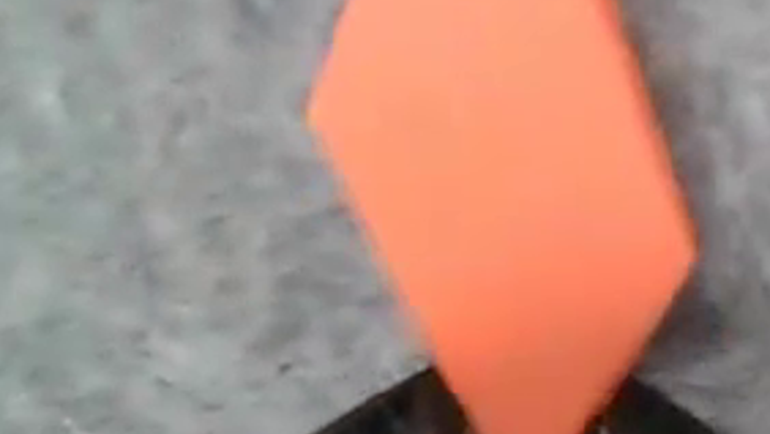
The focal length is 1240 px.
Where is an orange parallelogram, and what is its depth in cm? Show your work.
Location: (501, 192)
Edge pixels: (334, 163), (636, 58)
Apparent size = √((636 - 334)² + (163 - 58)²) = 320 px
Actual size ≈ 2.6 cm
Distance = focal length · actual size / apparent size = 1240 · 2.6 / 320 = 10.1 cm
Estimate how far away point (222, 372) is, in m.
0.119
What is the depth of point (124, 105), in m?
0.106
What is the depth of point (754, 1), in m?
0.099
